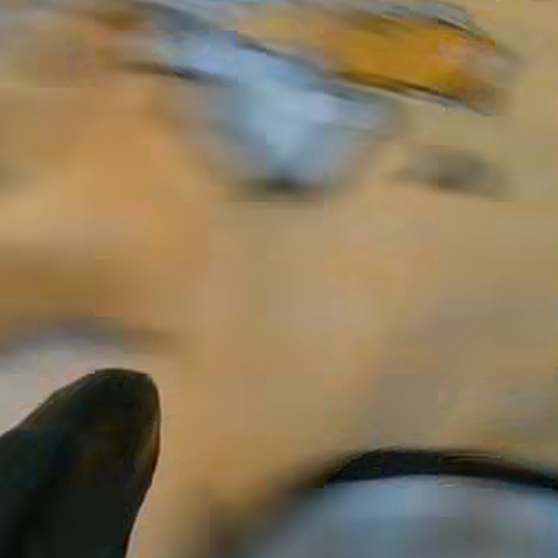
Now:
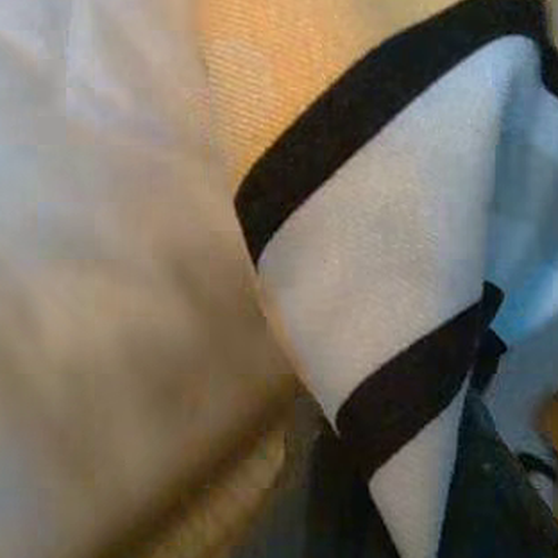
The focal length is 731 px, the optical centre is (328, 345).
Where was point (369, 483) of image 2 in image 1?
moved
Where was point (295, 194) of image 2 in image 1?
moved
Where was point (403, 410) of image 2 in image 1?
moved
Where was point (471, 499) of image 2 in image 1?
on the gripper
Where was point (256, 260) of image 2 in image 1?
moved
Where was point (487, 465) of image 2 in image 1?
on the gripper
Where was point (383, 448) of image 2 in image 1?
moved
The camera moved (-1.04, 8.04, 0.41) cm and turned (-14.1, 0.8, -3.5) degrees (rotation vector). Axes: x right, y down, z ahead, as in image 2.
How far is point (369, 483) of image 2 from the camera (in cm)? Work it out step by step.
Match in image 1: it moved, so can't triangulate
Depth by eye ≈ 6.5 cm
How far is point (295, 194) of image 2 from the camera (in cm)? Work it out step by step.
Match in image 1: it moved, so can't triangulate
Depth by eye ≈ 6.6 cm
